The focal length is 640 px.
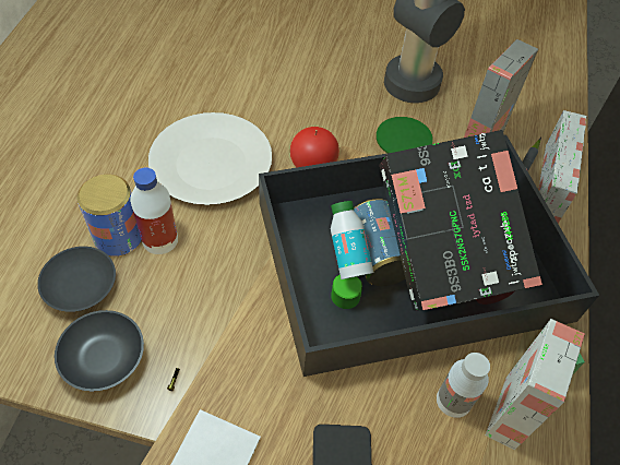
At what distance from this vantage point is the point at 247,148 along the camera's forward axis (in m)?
1.08

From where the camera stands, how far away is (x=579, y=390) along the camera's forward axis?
86.1cm

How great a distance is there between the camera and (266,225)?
0.96 m

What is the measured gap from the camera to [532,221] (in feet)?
3.22

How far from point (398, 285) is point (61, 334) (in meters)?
0.48

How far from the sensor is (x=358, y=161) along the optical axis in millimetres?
980

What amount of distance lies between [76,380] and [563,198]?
2.436ft

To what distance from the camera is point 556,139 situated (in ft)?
3.43

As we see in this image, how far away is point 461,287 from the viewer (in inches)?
32.06

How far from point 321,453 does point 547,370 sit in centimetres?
28.5

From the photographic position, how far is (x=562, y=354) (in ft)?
2.31

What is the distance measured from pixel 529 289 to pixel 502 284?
0.493ft

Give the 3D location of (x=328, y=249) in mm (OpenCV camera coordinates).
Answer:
(27, 26, 969)

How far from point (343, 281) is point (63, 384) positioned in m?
0.40

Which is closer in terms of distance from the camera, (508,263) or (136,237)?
(508,263)

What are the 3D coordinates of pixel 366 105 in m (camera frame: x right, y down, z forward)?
(0.101, -0.230, 1.163)

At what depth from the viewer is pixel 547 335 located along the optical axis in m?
0.72

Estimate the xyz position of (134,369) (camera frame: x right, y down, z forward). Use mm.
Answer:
(-228, 178, 814)

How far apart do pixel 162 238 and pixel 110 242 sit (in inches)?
2.91
